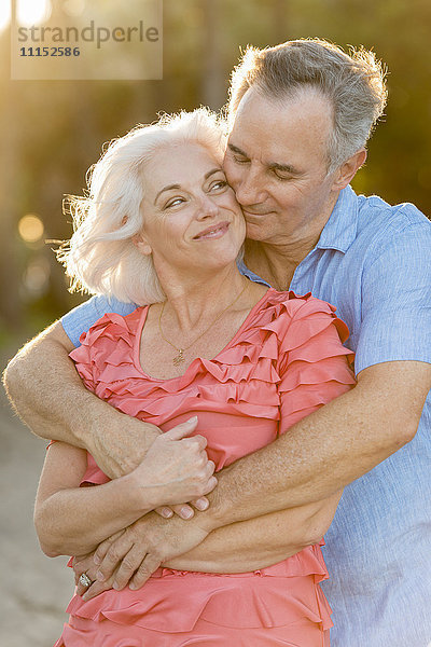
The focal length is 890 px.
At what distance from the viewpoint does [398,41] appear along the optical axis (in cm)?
1313

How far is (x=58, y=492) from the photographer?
2373mm

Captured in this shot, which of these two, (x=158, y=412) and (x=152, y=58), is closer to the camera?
(x=158, y=412)

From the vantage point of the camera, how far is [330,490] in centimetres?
216

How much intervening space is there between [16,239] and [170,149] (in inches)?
580

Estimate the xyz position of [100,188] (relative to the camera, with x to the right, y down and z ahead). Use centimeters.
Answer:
(-35, -41, 269)

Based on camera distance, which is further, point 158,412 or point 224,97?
point 224,97

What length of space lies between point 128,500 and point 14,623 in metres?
3.50

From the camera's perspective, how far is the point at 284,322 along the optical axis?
2287 millimetres

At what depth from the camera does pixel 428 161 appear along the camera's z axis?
1470cm

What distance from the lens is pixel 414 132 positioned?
14.3m

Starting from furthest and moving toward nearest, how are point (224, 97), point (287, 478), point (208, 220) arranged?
1. point (224, 97)
2. point (208, 220)
3. point (287, 478)

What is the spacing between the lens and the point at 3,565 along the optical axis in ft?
19.9

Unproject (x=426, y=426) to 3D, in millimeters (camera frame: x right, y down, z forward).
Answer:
(638, 312, 2709)

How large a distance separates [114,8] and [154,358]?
923 centimetres

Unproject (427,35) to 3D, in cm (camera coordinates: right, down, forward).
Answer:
(310, -423, 1311)

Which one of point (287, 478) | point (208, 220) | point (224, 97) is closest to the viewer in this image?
point (287, 478)

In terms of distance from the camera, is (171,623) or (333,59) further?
(333,59)

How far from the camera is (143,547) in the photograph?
7.25 feet

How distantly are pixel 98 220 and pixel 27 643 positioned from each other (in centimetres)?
318

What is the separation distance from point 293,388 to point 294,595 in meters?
0.51

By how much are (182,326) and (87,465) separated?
1.58 ft

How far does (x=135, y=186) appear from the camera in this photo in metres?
2.61
